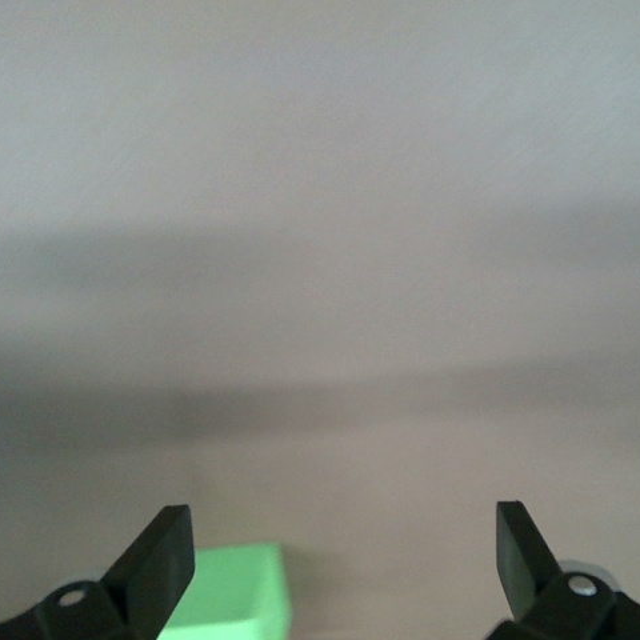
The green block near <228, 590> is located 7.1 in from the end effector's fingertips.
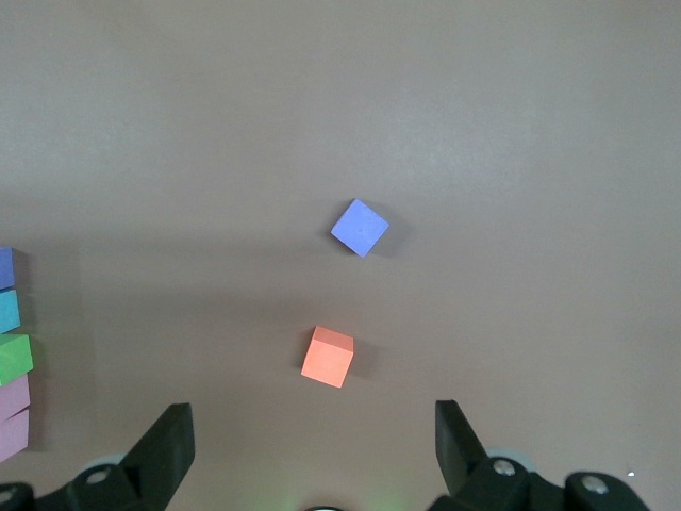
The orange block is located 17.6 in from the end effector's fingertips.
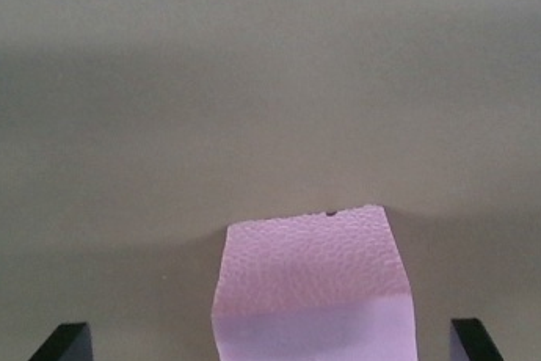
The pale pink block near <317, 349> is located 1.0 in from the end effector's fingertips.
